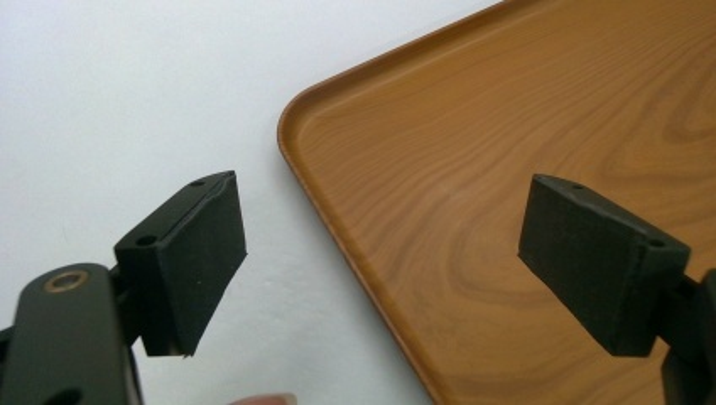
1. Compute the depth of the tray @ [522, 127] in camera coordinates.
~19.7 cm.
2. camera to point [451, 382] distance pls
~14.1 cm.
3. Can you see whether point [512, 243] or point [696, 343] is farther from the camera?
Point [512, 243].
